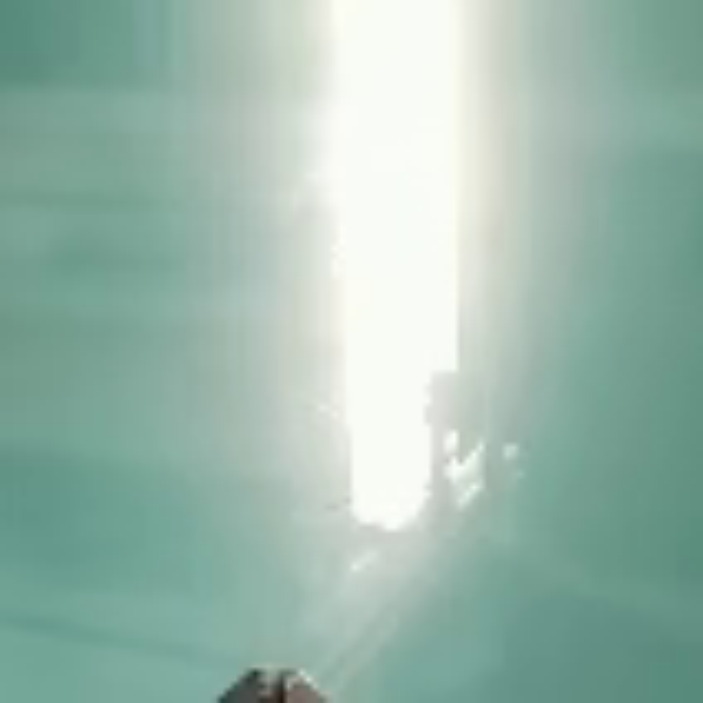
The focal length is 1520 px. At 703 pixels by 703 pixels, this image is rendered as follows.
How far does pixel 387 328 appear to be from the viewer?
0.974 feet

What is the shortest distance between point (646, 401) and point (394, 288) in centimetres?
5.1

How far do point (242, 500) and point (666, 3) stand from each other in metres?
0.13

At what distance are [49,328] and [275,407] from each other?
53 millimetres

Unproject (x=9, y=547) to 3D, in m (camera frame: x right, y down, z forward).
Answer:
(-0.079, 0.045, 0.343)

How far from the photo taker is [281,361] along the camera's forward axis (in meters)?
0.31

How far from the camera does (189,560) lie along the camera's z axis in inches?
12.88

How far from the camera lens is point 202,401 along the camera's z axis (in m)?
0.32

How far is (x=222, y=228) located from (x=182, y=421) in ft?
0.14

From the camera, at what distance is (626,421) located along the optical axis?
286 mm

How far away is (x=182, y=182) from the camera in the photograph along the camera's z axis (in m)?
0.30

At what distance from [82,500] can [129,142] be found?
81mm

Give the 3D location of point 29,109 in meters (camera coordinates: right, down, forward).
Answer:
(-0.066, -0.050, 0.310)

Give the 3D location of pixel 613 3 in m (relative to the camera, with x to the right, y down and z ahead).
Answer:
(0.043, -0.058, 0.267)

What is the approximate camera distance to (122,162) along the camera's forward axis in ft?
1.00

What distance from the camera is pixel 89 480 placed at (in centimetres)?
33.1

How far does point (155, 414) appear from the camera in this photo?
32.0cm

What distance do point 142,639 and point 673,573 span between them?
0.12 meters
